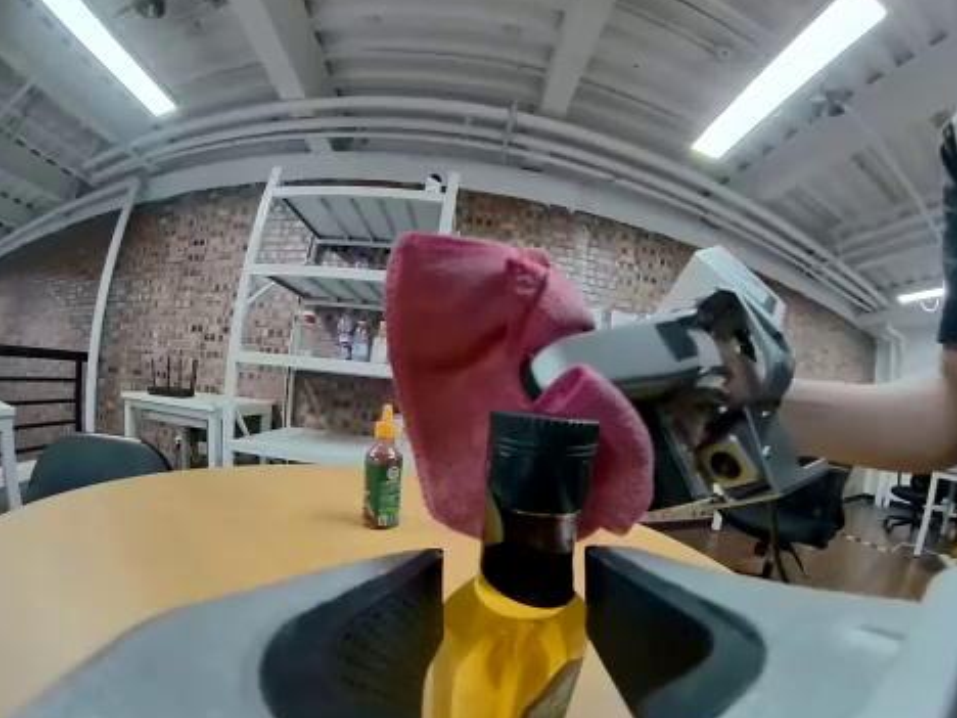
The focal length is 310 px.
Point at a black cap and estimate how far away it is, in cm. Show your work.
Pixel: (542, 457)
Edges: (489, 459), (589, 469)
Span in pixels = √((589 - 489)² + (469 - 459)²) = 100 px
Real span ≈ 2.8 cm
Depth = focal length × real span / span in pixels = 310 × 2.8 / 100 = 8.7 cm
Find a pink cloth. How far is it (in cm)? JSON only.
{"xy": [469, 307], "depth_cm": 11.8}
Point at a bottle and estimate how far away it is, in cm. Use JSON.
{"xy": [383, 467], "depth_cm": 40.7}
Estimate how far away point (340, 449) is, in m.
1.420
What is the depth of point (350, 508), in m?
0.466
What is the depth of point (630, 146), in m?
1.573
